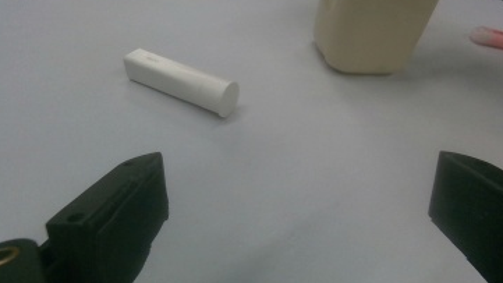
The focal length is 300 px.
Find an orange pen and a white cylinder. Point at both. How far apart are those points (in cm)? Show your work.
Orange pen: at (485, 36), depth ≈ 36.5 cm
White cylinder: at (211, 92), depth ≈ 20.3 cm
Gap across the image ≈ 31.9 cm
Depth gap = 36.5 - 20.3 = 16.2 cm
Total distance = sqrt(gap across the image^2 + depth gap^2) = sqrt(31.9^2 + 16.2^2) = 35.8 cm
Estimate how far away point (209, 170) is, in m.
0.18
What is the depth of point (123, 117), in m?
0.20
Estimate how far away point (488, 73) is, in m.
0.32
